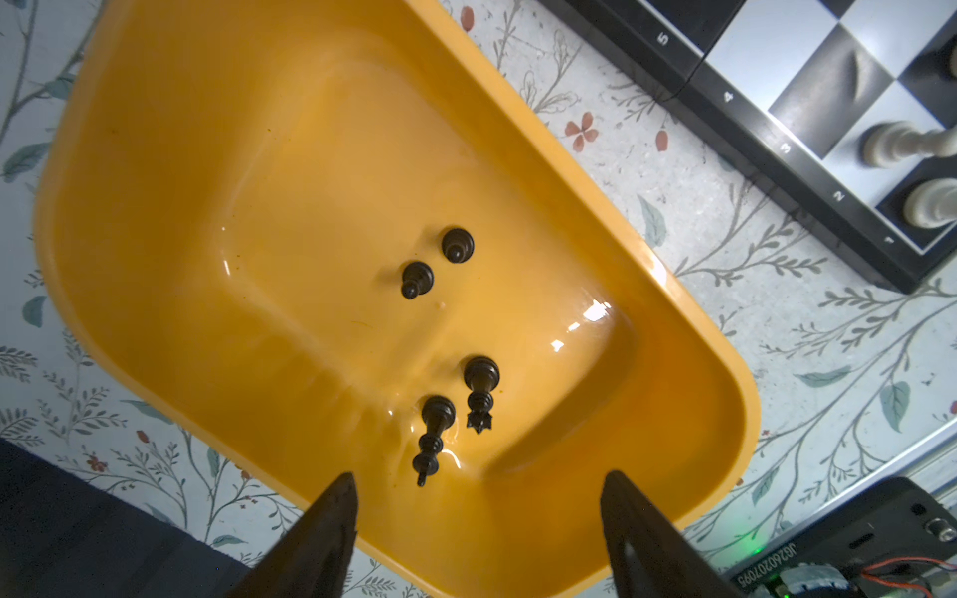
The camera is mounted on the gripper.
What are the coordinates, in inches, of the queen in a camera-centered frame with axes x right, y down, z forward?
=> (0.1, 1.6, 6.8)
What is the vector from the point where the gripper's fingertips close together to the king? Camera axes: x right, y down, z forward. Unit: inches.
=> (-0.9, 0.6, 3.4)
